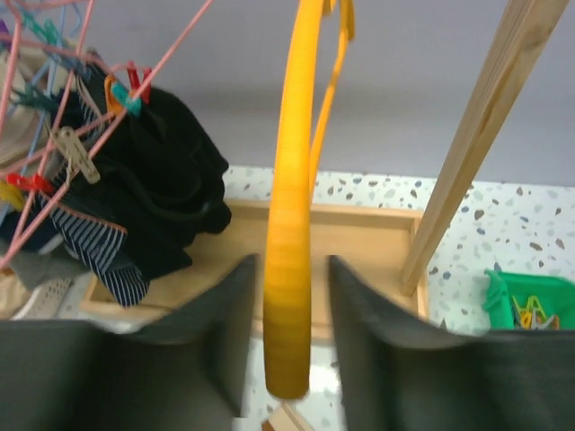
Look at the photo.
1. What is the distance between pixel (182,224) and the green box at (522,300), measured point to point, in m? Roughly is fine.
0.54 meters
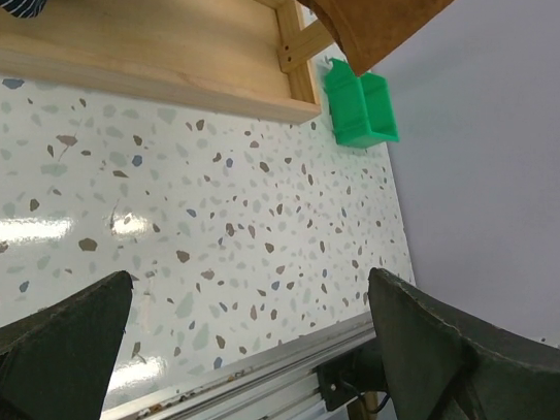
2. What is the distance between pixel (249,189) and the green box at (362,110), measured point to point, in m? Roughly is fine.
0.30 meters
